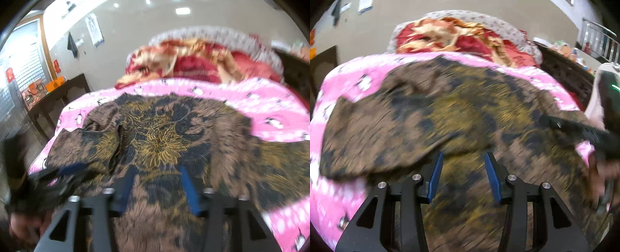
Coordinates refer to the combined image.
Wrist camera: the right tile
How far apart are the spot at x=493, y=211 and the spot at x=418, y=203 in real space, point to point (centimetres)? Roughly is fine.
It's about 10 centimetres.
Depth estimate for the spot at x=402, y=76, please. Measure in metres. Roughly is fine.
Close to 0.21 metres.
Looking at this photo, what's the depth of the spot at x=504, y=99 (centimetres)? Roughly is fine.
Roughly 24 centimetres.
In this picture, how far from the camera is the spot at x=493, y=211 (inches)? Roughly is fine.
About 5 inches.
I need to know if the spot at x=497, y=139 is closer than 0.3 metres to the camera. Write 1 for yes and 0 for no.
1
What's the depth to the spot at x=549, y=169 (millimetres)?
The spot at x=549, y=169 sits about 159 millimetres away.
